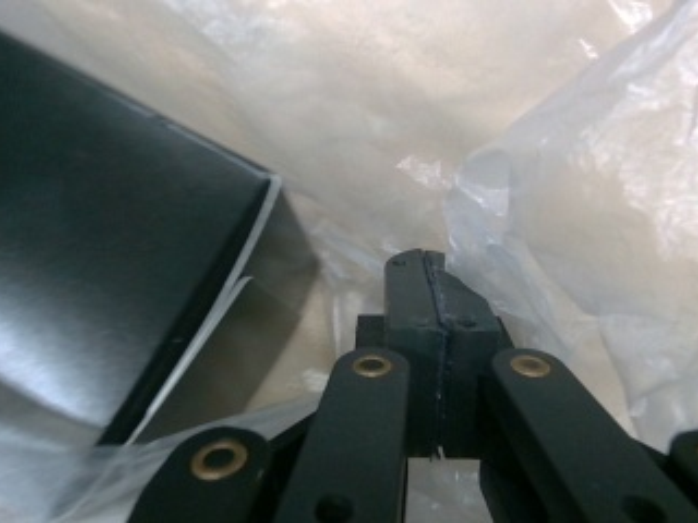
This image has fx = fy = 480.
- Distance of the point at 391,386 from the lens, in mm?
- ~67 millimeters
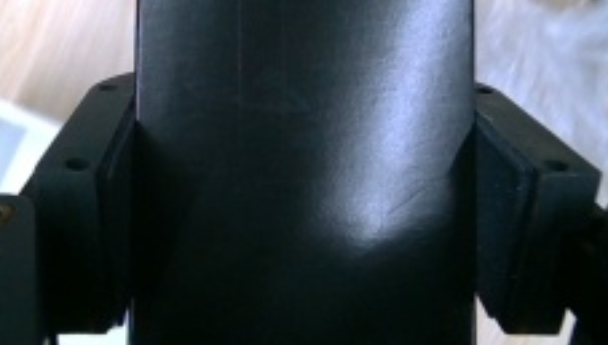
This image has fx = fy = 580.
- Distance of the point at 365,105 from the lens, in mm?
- ~91 millimeters
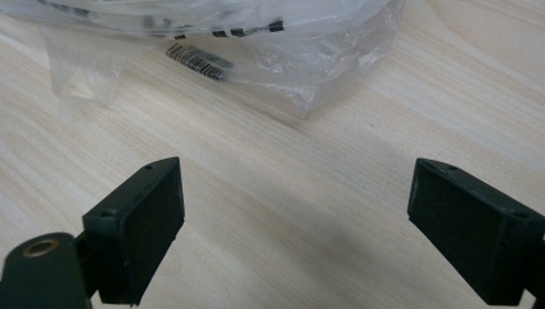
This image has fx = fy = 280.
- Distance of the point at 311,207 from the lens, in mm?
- ~137 millimeters
